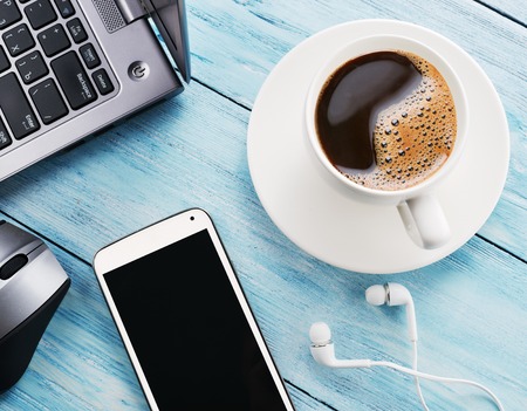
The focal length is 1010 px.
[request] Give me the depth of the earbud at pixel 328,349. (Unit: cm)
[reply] 58.4
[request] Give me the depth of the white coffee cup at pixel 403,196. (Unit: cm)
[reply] 50.1
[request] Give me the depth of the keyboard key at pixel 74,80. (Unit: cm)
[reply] 57.0
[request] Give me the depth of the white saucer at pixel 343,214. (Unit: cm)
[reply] 56.4
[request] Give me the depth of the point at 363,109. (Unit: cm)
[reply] 53.4
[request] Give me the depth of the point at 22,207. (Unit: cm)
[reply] 61.1
